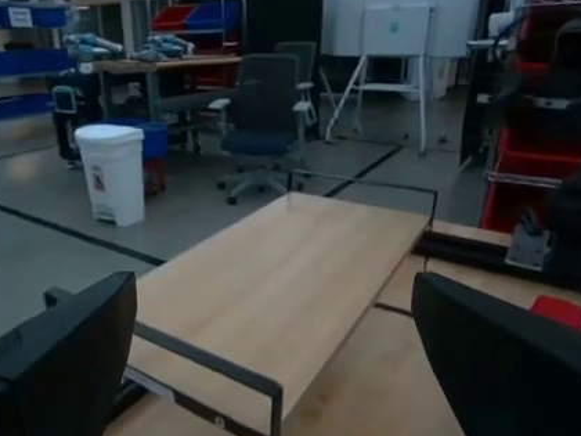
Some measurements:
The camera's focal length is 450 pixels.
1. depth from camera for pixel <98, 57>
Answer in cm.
354.1 centimeters
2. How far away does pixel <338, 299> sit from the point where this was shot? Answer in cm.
39.1 centimeters
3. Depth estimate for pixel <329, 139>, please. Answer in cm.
516.1 centimeters
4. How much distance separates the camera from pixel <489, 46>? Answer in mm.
1968 millimeters
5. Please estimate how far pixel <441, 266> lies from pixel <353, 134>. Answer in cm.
469.9 centimeters
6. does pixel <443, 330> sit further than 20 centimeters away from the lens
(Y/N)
N
